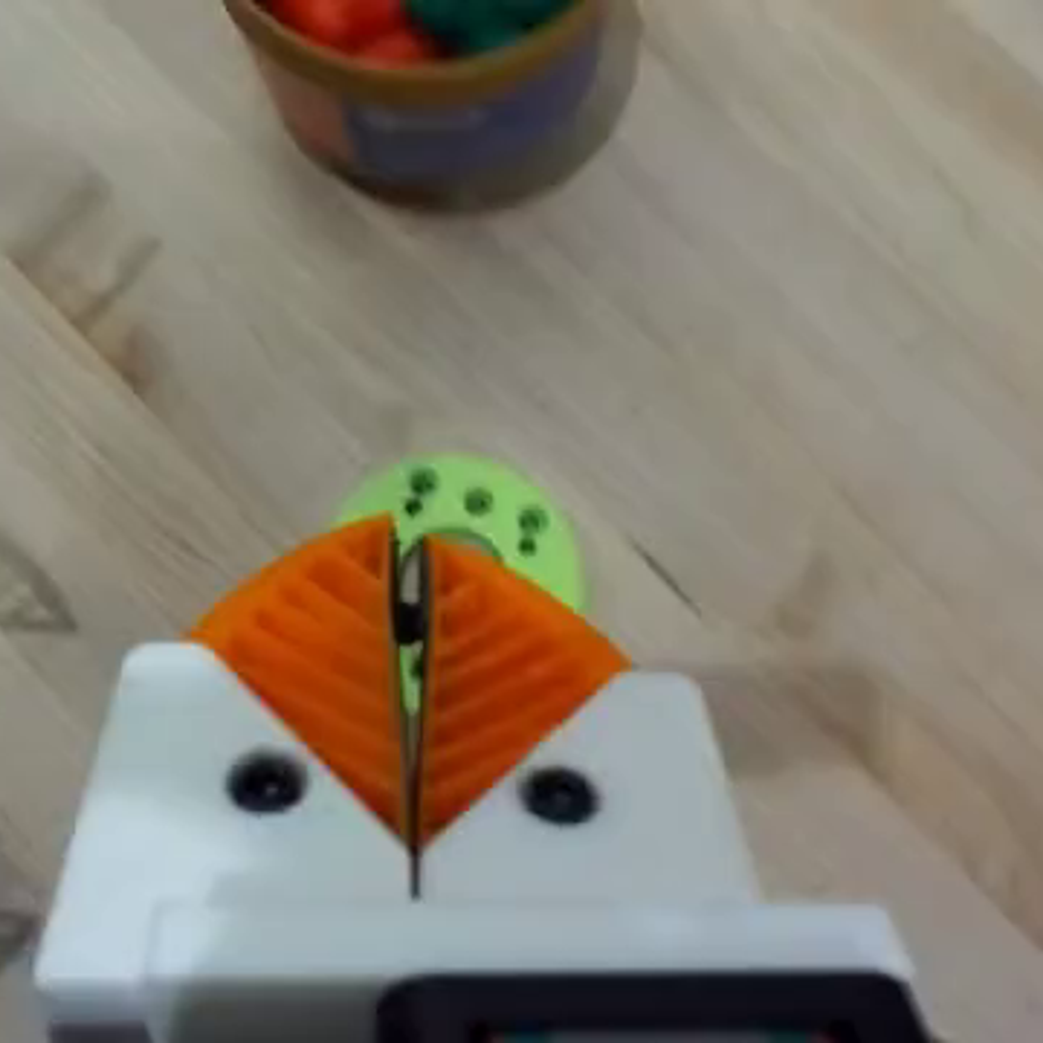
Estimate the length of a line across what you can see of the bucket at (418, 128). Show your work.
Physical size ~ 10.6 cm
Edge pixels: (273, 97), (586, 97)
Size in pixels = 586 - 273 = 313 px
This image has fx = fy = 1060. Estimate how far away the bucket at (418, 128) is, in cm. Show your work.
Depth = focal length * physical size / size in pixels = 1060 * 10.6 / 313 = 35.9 cm
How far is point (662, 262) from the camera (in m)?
0.390
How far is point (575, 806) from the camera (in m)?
0.128
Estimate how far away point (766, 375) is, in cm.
38.2
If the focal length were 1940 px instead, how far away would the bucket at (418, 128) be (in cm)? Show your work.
Depth = focal length * physical size / size in pixels = 1940 * 10.6 / 313 = 65.7 cm
